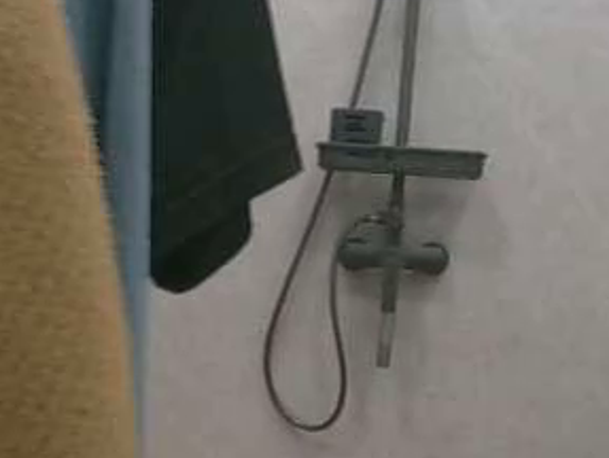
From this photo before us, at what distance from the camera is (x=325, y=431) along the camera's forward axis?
4.989 ft

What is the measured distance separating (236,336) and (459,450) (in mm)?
457

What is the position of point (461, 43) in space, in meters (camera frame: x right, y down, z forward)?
(0.272, -0.319, 1.486)

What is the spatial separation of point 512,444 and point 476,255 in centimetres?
34.8

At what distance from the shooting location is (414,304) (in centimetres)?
149.9

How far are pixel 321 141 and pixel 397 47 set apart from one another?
245 millimetres

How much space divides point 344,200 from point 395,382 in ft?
1.120

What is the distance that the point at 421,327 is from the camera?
4.912 ft

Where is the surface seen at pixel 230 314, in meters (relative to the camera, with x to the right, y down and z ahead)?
(-0.136, 0.159, 1.535)

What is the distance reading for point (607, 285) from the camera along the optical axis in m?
1.462

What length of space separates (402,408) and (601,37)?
0.731 m

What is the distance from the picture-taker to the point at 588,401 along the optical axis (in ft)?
4.811

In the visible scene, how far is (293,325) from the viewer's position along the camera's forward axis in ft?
4.984

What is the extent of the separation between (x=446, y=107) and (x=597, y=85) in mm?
257

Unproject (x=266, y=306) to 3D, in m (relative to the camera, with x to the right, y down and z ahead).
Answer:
(-0.069, 0.143, 1.527)

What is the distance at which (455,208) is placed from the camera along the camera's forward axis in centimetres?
148.9

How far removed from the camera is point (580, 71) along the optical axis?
146.4 cm

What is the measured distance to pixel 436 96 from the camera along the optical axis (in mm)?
1491
